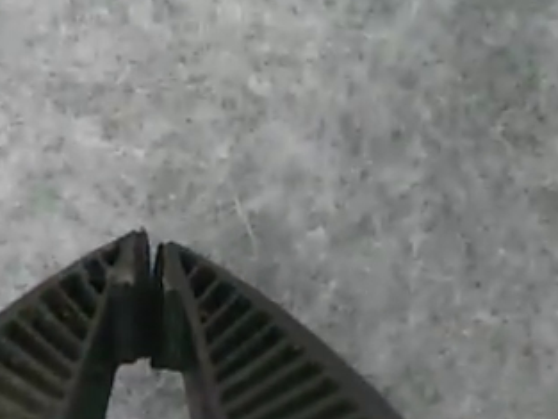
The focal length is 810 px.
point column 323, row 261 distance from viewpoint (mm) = 142
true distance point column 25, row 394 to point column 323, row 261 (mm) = 63
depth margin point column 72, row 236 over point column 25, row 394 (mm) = 42
